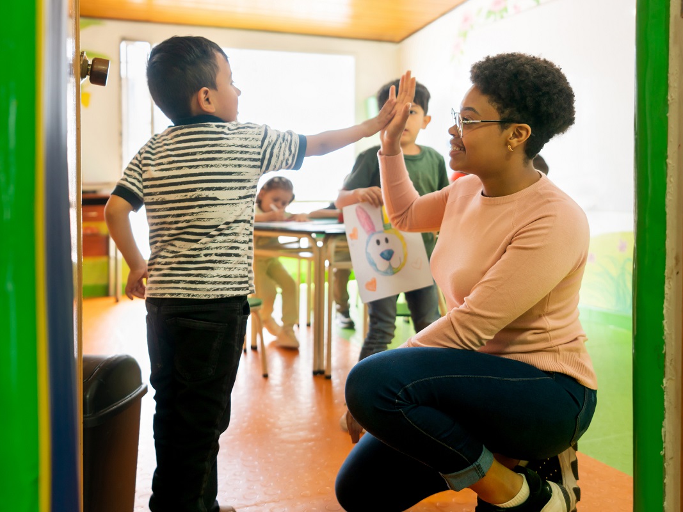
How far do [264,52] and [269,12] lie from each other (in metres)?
0.70

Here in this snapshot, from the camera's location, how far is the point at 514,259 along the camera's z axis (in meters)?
1.22

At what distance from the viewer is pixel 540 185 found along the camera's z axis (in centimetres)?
135

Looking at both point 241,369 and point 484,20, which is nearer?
point 241,369

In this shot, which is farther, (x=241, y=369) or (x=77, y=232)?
(x=241, y=369)

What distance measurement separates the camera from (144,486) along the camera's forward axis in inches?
71.9

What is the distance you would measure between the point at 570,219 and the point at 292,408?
1607 millimetres

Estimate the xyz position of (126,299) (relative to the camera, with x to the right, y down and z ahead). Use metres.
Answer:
(-1.97, 0.40, 5.86)

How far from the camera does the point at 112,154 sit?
20.9ft

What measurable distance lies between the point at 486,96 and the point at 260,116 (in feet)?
18.9

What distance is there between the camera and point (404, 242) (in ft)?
8.28

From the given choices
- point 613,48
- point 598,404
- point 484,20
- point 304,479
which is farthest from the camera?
point 484,20

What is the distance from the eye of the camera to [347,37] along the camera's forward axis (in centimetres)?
723

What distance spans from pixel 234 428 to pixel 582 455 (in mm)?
1199

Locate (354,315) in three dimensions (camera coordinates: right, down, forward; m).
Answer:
(0.10, 0.45, 4.79)

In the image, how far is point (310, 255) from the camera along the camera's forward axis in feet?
10.7

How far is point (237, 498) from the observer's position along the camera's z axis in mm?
1725

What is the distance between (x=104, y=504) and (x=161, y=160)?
0.73m

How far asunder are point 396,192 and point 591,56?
3134 mm

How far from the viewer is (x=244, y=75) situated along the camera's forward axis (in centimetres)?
685

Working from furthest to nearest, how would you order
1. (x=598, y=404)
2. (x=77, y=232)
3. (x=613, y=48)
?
(x=613, y=48) > (x=598, y=404) > (x=77, y=232)

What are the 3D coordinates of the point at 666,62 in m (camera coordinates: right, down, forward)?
(0.43, -0.26, 0.84)

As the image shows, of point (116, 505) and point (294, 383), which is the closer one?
point (116, 505)
